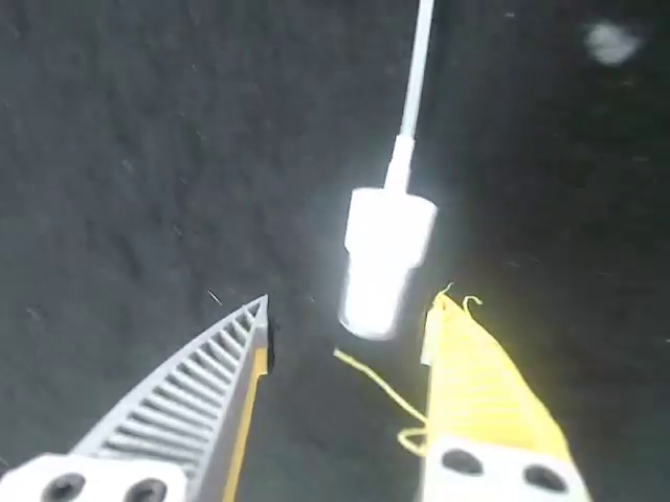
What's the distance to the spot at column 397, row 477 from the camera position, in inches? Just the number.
6.8
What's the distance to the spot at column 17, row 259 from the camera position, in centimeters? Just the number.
18.3
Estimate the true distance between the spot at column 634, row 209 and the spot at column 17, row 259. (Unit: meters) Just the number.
0.210
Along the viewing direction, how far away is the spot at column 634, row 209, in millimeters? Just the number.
132
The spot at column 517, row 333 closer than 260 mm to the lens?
Yes
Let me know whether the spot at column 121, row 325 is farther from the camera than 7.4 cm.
Yes
